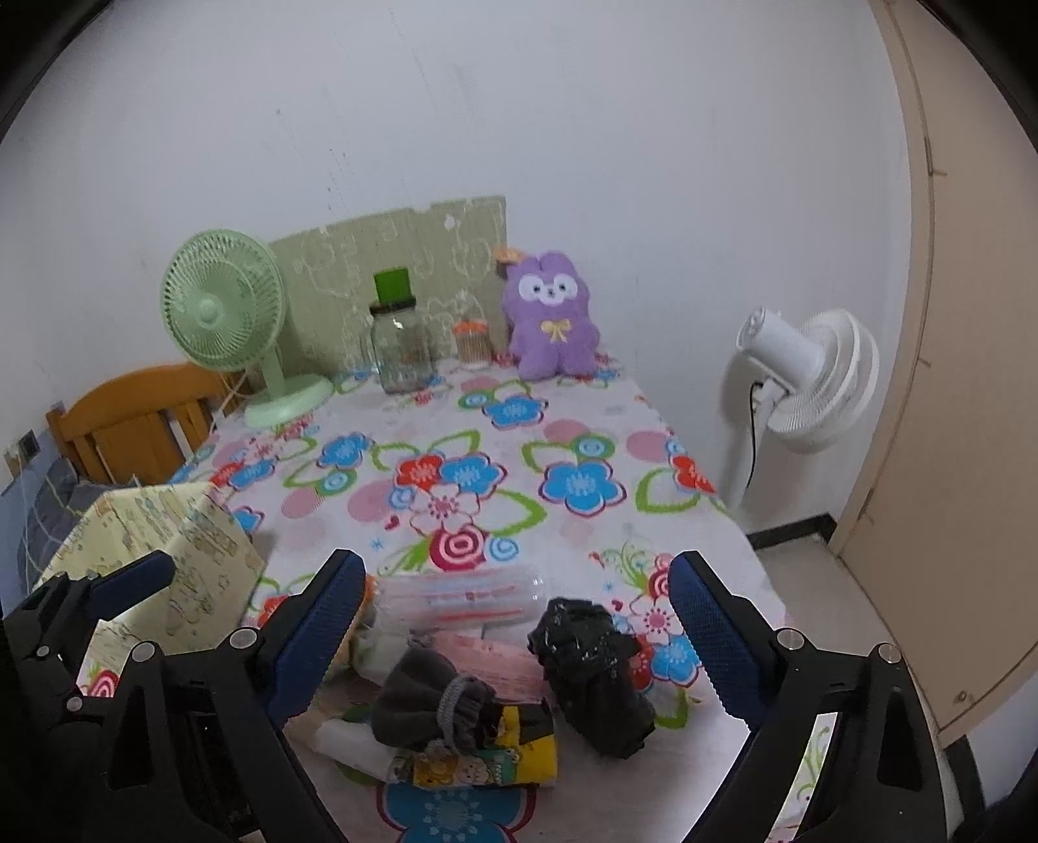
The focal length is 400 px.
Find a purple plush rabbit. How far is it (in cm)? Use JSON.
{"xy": [545, 294], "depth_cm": 57.0}
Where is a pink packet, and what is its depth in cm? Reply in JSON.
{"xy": [510, 668], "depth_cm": 20.7}
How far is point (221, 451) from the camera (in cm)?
49.5
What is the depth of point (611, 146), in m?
0.526
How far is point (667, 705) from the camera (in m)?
0.186
